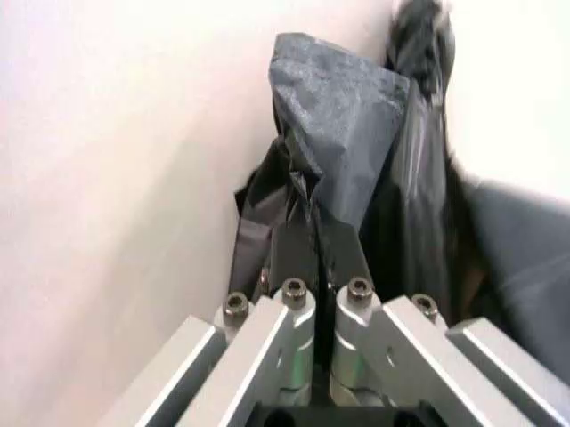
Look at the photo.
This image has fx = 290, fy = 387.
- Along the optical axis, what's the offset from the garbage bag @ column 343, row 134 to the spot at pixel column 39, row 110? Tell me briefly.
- About 0.065 meters further away.
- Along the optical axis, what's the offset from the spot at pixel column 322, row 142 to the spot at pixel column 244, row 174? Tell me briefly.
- About 0.139 meters further away.
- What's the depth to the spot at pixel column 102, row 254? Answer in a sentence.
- The spot at pixel column 102, row 254 sits about 0.239 meters away.
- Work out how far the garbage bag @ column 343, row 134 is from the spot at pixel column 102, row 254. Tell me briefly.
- Around 0.214 meters.
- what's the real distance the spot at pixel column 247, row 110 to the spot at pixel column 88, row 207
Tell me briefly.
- I get 0.140 meters.
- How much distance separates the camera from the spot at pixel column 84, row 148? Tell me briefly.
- It's 0.213 meters away.
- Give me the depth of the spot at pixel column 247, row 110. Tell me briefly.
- Around 0.251 meters.
